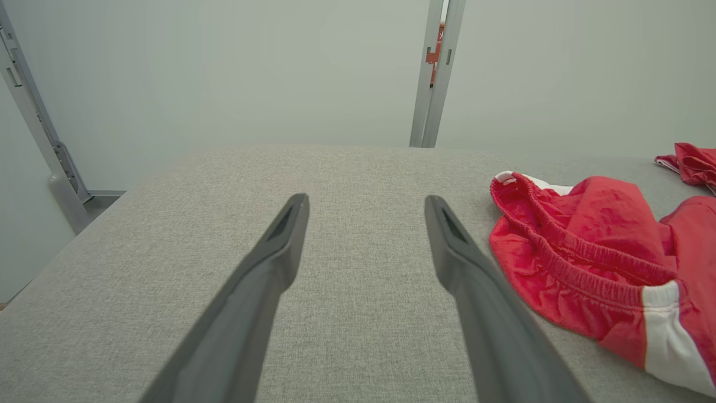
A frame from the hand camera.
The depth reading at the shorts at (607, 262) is 228 millimetres.
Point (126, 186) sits 836 millimetres from the camera.
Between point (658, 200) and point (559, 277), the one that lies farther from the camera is point (658, 200).
